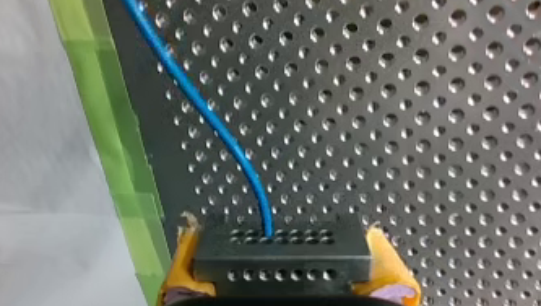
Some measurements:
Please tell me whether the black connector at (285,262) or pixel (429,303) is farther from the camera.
pixel (429,303)
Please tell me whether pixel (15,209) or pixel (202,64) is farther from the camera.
pixel (15,209)
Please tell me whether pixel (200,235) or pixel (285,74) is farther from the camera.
pixel (285,74)
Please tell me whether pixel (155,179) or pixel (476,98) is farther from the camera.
pixel (155,179)
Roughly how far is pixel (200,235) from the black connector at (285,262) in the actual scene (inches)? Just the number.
1.0
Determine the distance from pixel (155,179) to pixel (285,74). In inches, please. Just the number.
5.7
